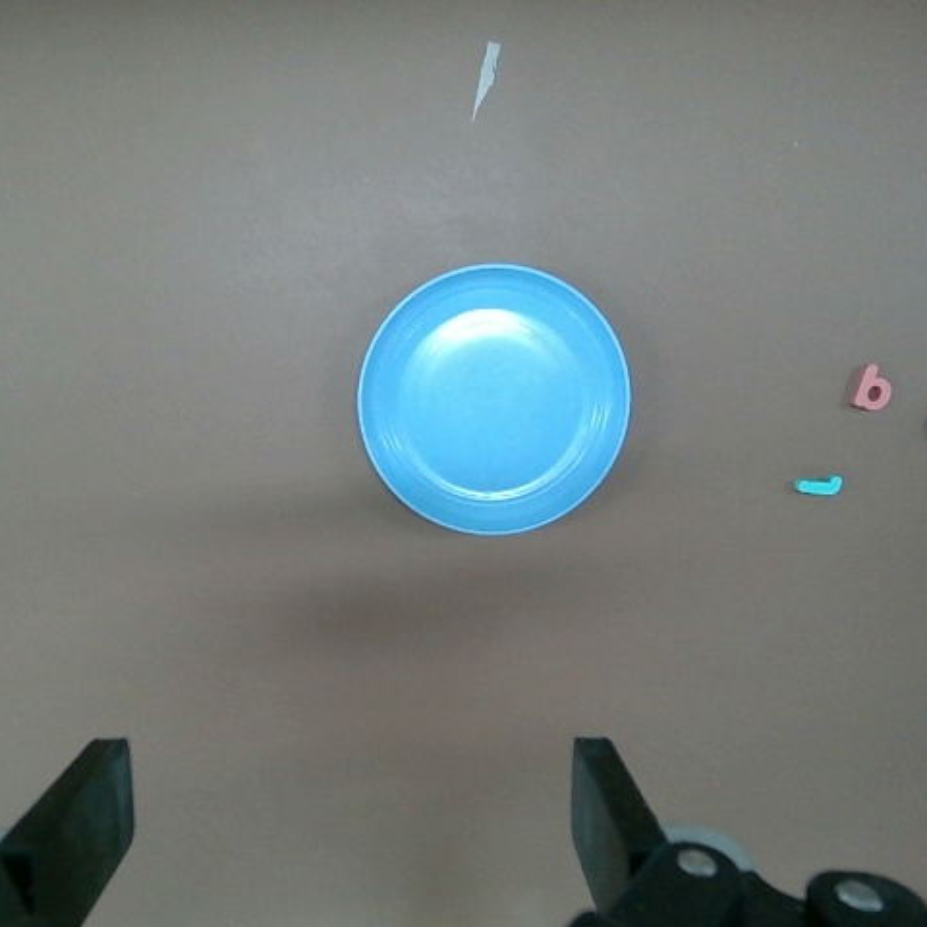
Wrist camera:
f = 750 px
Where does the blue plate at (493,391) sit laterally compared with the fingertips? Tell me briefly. For the blue plate: 78mm to the right.
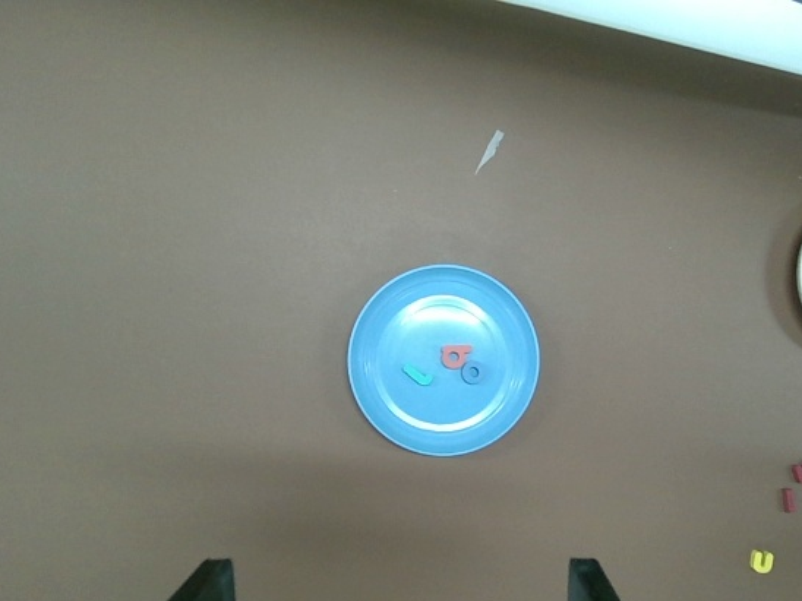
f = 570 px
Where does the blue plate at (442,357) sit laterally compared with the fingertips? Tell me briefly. For the blue plate: 13mm to the right.
